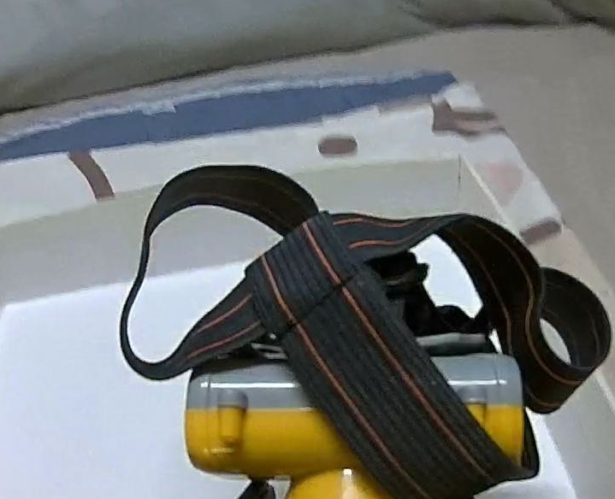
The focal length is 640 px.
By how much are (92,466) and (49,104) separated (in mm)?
416

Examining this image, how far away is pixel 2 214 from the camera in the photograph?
378 millimetres

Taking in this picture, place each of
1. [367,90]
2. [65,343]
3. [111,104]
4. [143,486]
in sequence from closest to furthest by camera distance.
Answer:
[143,486] → [65,343] → [367,90] → [111,104]

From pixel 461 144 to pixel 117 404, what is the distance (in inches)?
9.87

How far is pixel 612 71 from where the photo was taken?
54.0 centimetres

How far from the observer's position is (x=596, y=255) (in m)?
0.345

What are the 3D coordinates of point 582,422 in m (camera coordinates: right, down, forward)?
(0.102, 0.062, 0.215)

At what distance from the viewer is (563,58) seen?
0.558 m

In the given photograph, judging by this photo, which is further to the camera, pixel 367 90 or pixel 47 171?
pixel 367 90

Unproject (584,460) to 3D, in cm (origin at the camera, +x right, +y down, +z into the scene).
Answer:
(10.3, 7.7, 21.3)

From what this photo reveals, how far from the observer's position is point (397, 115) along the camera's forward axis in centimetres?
42.4

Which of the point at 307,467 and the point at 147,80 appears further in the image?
the point at 147,80

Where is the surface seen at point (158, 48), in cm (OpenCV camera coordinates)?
(-13.5, -18.3, 54.7)

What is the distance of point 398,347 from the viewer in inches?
4.36

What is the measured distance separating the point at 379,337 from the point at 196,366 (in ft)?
0.127

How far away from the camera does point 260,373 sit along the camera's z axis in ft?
0.397

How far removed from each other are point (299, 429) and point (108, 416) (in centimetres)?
18.0

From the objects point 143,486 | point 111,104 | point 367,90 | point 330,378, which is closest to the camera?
point 330,378

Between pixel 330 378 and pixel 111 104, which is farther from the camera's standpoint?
pixel 111 104

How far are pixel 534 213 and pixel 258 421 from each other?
24.3 centimetres

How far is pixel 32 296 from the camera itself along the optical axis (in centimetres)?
33.1

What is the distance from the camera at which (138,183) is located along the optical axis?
1.286 ft

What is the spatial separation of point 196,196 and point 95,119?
372 mm
